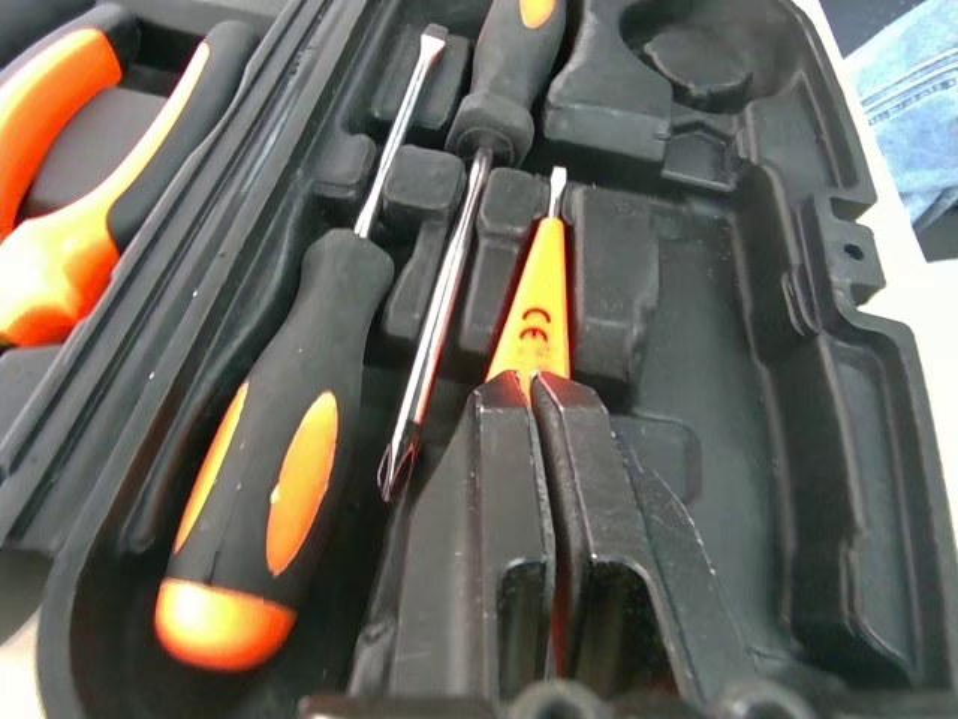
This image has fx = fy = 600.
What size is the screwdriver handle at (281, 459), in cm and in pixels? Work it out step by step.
Real size ≈ 8.1 cm
Edge pixels: (201, 666), (366, 242)
Size in pixels = sqrt((366 - 201)^2 + (666 - 242)^2) = 455 px
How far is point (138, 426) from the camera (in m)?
0.09
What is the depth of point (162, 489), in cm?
9.5
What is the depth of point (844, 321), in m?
0.12
